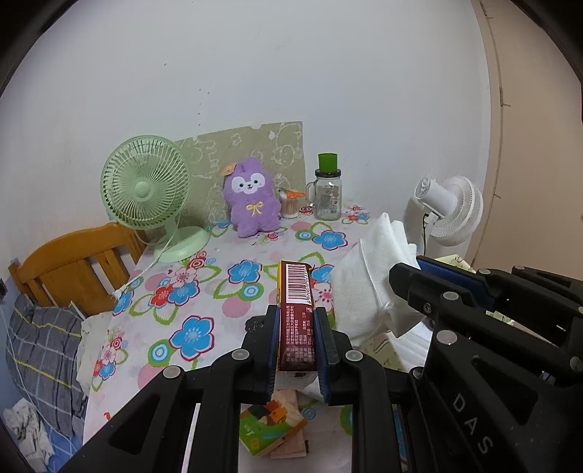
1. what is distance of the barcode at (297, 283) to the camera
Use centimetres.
Estimated at 13.1 centimetres.
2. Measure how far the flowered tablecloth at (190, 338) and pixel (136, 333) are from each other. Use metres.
That's roughly 0.124 metres.
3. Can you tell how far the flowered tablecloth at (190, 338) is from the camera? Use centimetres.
It's roughly 32.2 centimetres from the lens.
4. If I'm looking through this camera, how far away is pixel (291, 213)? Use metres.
Somewhere near 0.660 metres.
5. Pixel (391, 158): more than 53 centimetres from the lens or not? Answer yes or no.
yes
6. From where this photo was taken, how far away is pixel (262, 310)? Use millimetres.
369 millimetres or so.
